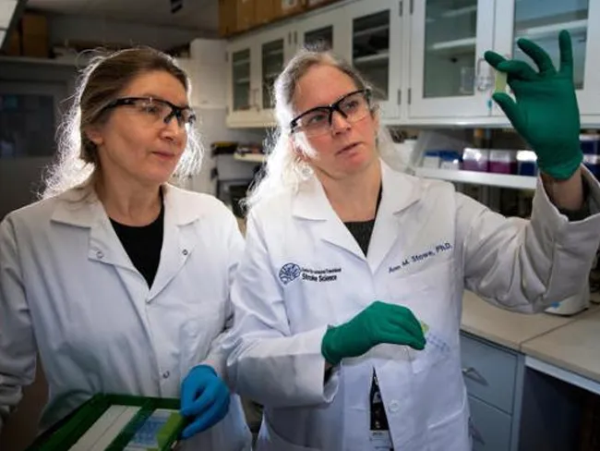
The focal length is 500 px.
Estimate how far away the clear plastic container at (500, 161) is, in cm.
183.5
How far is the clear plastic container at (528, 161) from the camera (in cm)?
176.0
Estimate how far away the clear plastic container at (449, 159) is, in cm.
207.6
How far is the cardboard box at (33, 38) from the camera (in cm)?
409.4
